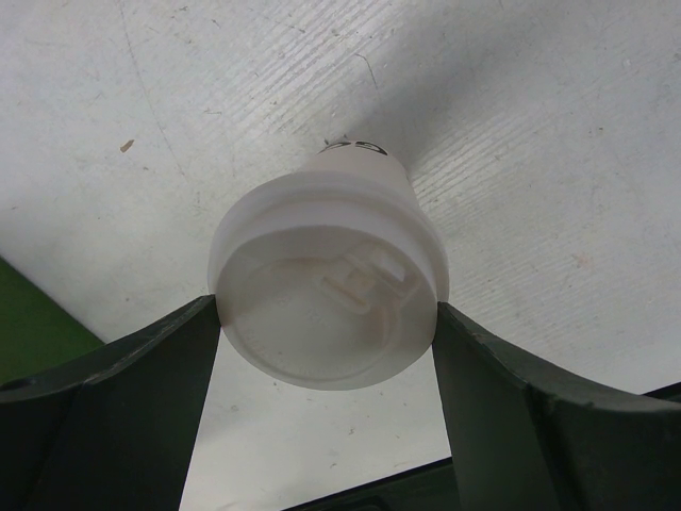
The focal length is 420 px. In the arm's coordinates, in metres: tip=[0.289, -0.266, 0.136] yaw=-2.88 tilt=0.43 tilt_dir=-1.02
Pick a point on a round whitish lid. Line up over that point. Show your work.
Round whitish lid: pixel (327, 268)
Going straight down, the gripper lands at: (324, 308)
Offset right in the image ≈ 0.003 m
Offset up in the image ≈ 0.021 m
Image right, in the arm's axes = (cos(yaw), sin(yaw)) = (cos(-2.88), sin(-2.88)) = (-0.966, -0.259)
Image up, in the arm's axes = (-sin(yaw), cos(yaw)) = (0.259, -0.966)
Move = offset right × image right + offset up × image up = 0.003 × (-0.966, -0.259) + 0.021 × (0.259, -0.966) = (0.003, -0.021) m
Goal = tip + move = (0.289, -0.266) + (0.003, -0.021) = (0.292, -0.287) m
Distance to move = √(0.003² + (-0.021)²) = 0.021 m
Lined up before the move (within 0.02 m)? 0.021 ≥ 0.02, so no
